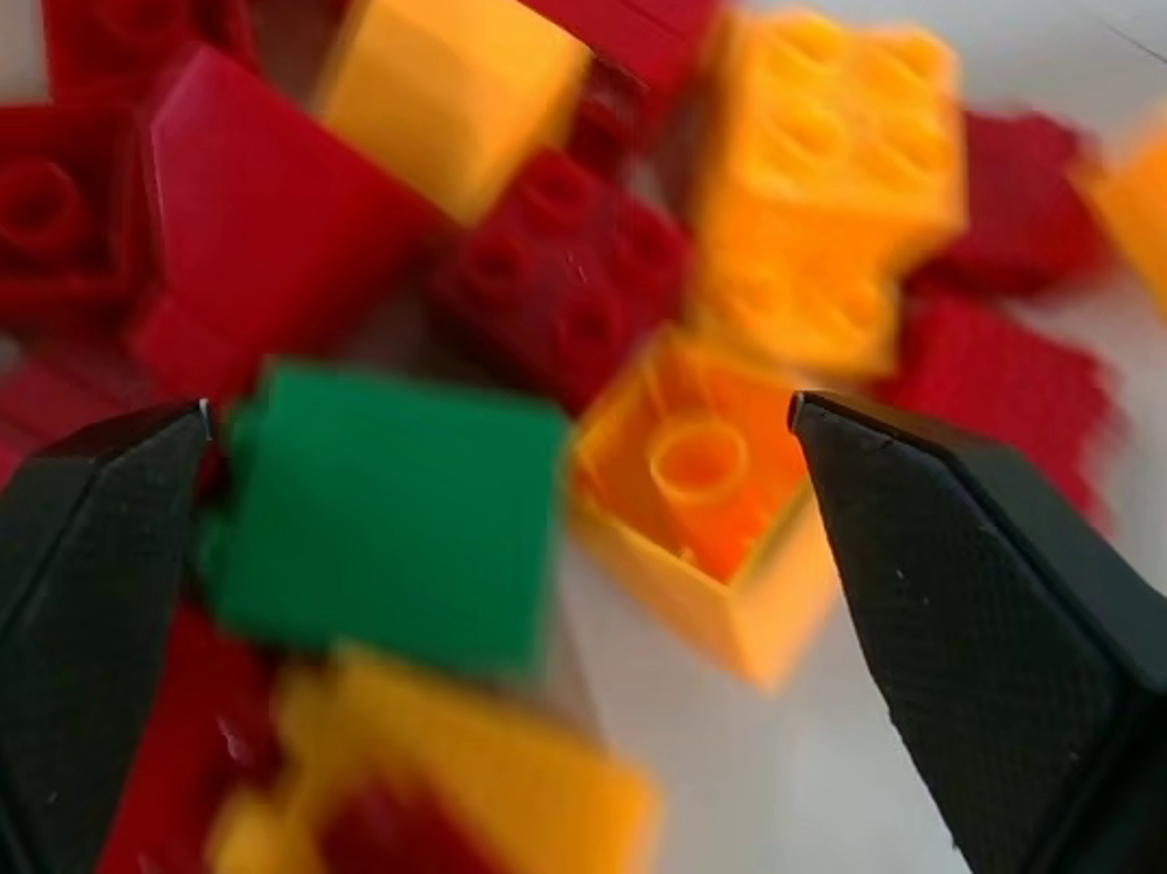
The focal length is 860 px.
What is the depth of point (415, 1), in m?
0.124
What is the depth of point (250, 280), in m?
0.106
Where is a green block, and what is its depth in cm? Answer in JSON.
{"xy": [387, 517], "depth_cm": 9.8}
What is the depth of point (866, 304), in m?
0.127
